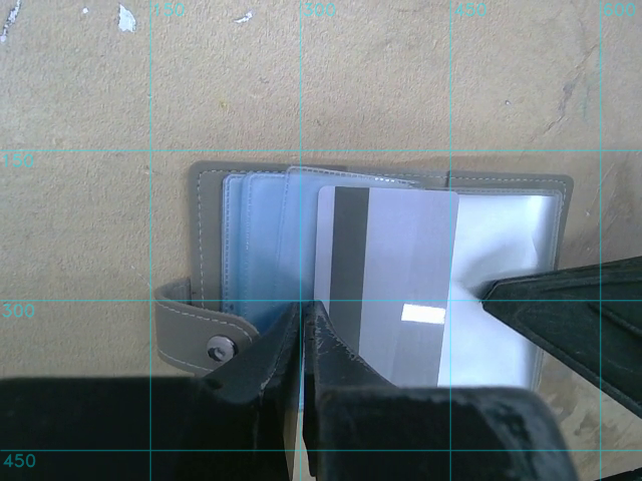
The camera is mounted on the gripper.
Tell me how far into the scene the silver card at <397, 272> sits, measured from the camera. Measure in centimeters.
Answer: 15.4
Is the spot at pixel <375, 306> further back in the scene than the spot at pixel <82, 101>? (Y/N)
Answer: Y
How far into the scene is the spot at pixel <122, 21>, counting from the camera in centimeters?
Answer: 12.0
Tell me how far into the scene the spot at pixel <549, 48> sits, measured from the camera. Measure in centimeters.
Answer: 17.5
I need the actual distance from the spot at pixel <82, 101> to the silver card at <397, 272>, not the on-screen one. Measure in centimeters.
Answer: 12.3
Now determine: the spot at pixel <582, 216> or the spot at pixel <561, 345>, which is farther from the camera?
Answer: spot at pixel <582, 216>
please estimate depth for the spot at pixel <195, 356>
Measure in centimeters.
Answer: 12.6
